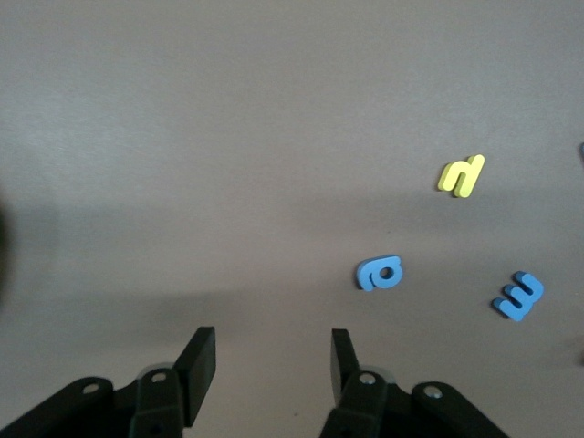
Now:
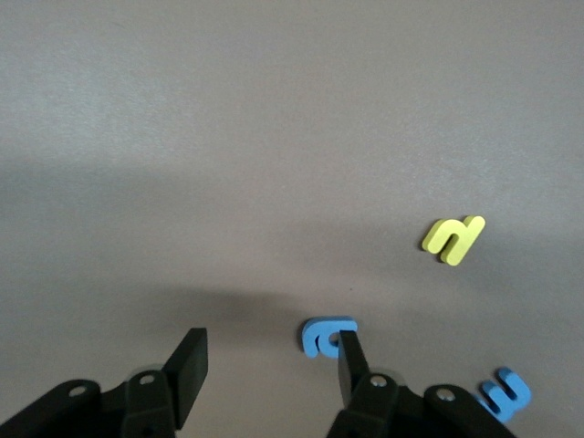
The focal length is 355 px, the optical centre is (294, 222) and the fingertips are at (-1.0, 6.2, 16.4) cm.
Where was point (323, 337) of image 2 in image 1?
[375, 274]
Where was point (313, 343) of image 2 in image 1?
[368, 280]
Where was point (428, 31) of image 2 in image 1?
[413, 15]
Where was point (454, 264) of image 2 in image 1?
[466, 196]
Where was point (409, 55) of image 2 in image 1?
[401, 37]
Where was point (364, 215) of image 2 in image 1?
[388, 172]
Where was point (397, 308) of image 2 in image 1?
[428, 240]
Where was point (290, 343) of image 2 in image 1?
[348, 285]
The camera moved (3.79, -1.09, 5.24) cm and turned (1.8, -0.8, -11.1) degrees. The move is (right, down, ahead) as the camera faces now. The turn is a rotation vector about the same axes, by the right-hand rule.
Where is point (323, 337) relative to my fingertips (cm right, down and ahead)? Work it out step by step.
Match in image 1: (375, 274)
Lens distortion: small
With the camera's turn undone = (375, 274) rotated by (-1.8, 0.8, 11.1) degrees = (368, 301)
Disparity in x = 368 − 323 = 45 px
Pixels from centre = 368 − 294 = 74 px
Depth = (focal length × move right − pixels from centre × move ahead) ÷ disparity = (355 × 3.79 − 74 × 5.24) ÷ 45 = (1345.45 − 387.76) ÷ 45 = 957.69 ÷ 45 = 21.3 cm
Right of the camera = (x − centre x) × depth ÷ focal length = (323 − 294) × 21.3 ÷ 355 = 1.7 cm
Down from the camera = (y − centre y) × depth ÷ focal length = (337 − 222) × 21.3 ÷ 355 = 6.9 cm
From the fingertips = (right, down, depth) − fingertips = (1.7, 6.9, 21.3) − (-1.0, 6.2, 16.4) = (2.7, 0.7, 4.9) cm
Would closing now pinch that exact spot? no
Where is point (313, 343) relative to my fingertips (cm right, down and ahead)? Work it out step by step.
Match in image 1: (368, 280)
Lens distortion: small
With the camera's turn undone = (368, 280) rotated by (-1.8, 0.8, 11.1) degrees = (360, 305)
Disparity in x = 360 − 313 = 47 px
Pixels from centre = 360 − 294 = 66 px
Depth = (focal length × move right − pixels from centre × move ahead) ÷ disparity = (355 × 3.79 − 66 × 5.24) ÷ 47 = (1345.45 − 345.84) ÷ 47 = 999.61 ÷ 47 = 21.3 cm
Right of the camera = (x − centre x) × depth ÷ focal length = (313 − 294) × 21.3 ÷ 355 = 1.1 cm
Down from the camera = (y − centre y) × depth ÷ focal length = (343 − 222) × 21.3 ÷ 355 = 7.3 cm
From the fingertips = (right, down, depth) − fingertips = (1.1, 7.3, 21.3) − (-1.0, 6.2, 16.4) = (2.1, 1.1, 4.9) cm
Would closing now pinch that exact spot? no
